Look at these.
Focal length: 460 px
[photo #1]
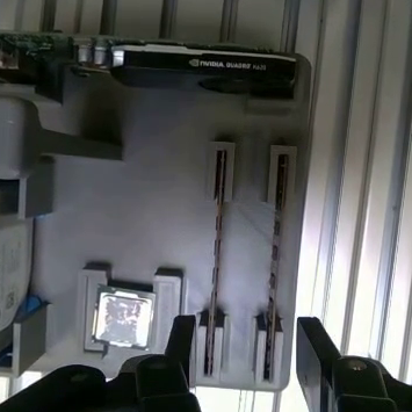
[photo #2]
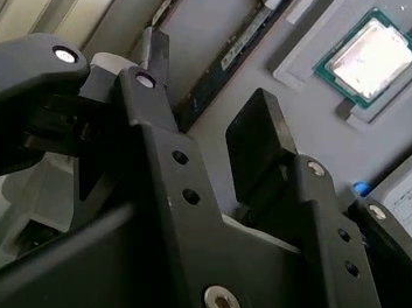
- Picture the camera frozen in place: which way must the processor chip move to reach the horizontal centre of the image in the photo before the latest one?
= right
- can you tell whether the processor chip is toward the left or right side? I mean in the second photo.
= right
